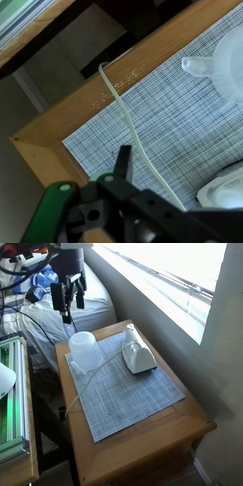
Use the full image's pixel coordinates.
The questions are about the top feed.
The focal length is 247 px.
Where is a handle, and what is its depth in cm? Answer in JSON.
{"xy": [197, 66], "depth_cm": 41.6}
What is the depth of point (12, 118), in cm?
88.9
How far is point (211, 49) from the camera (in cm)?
40.9
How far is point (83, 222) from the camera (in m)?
0.113
